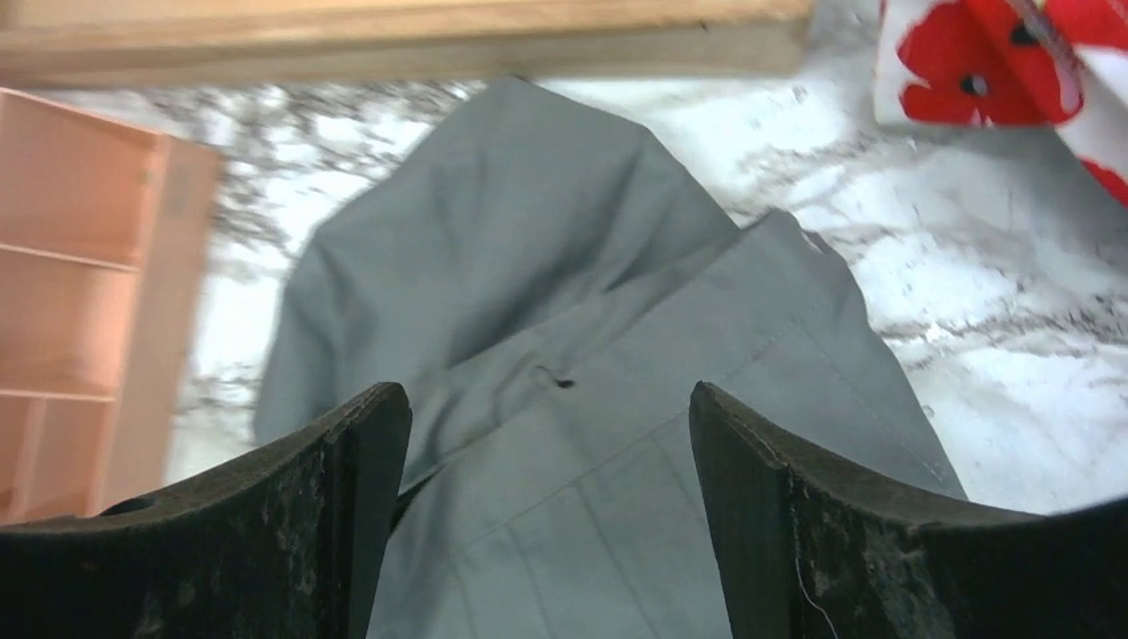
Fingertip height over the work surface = 161 mm
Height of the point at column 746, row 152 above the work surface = 0 mm
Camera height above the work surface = 305 mm
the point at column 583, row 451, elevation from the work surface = 64 mm
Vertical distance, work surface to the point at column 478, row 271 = 44 mm
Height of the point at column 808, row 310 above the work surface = 61 mm
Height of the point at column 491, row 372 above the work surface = 46 mm
